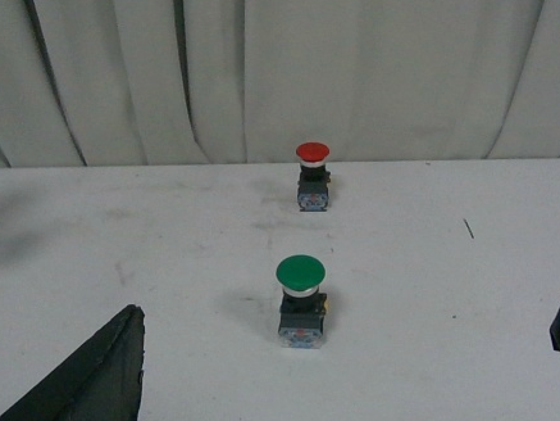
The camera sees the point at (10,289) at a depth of 52 cm.
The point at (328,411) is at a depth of 39 cm.
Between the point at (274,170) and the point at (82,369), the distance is 62 cm.
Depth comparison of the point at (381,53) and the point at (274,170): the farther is the point at (274,170).
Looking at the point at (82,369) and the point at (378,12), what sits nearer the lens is the point at (82,369).
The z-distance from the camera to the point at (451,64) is 61 cm.
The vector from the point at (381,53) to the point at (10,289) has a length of 48 cm.
